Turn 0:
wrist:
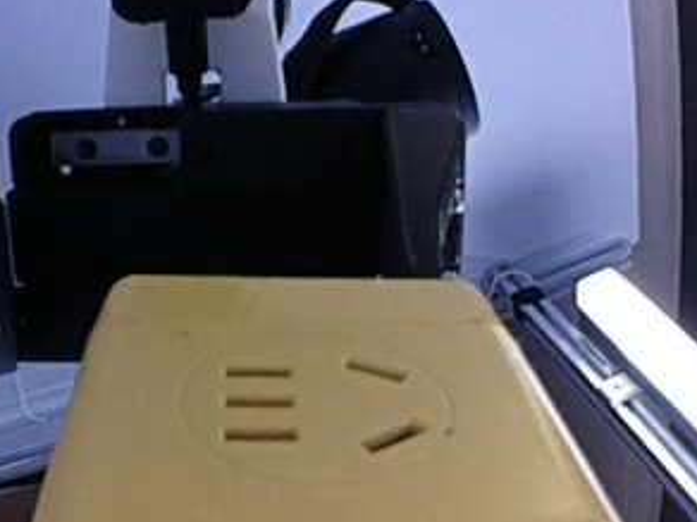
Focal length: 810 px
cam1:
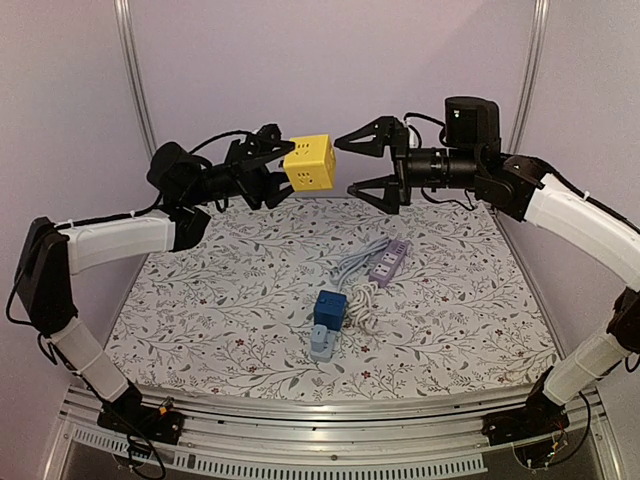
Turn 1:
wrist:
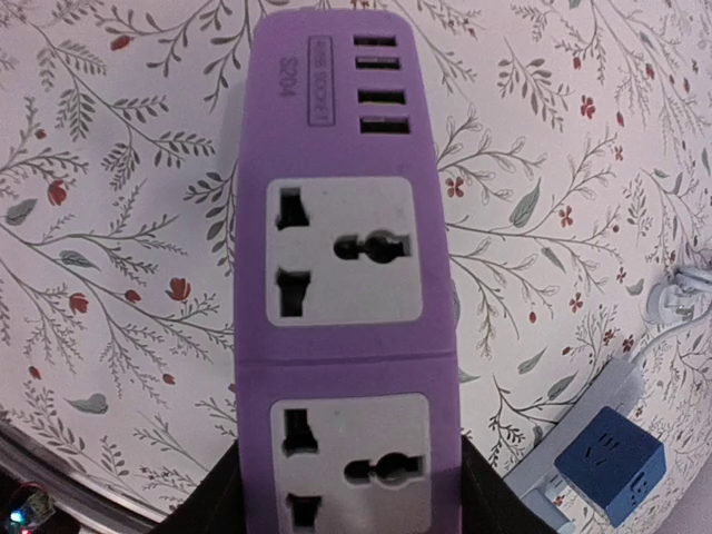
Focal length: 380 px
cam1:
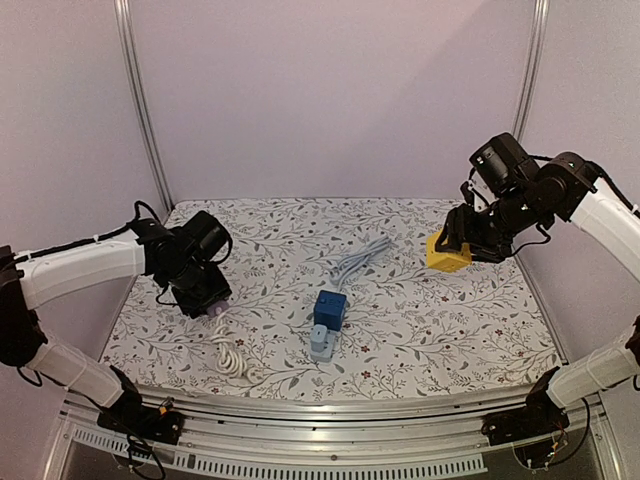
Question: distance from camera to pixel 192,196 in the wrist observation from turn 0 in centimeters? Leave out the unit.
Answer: 21.0

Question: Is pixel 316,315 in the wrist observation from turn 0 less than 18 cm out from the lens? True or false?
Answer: True.

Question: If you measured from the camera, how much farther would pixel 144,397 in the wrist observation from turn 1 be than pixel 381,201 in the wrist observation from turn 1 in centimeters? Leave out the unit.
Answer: 9.1

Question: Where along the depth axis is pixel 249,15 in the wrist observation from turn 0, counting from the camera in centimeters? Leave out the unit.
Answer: 20.8

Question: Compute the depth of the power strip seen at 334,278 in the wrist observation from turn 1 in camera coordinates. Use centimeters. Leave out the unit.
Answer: 7.8

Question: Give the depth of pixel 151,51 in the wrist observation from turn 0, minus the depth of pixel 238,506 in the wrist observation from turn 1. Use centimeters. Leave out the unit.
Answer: 14.2

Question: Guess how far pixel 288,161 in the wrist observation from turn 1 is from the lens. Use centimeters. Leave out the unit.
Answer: 8.4

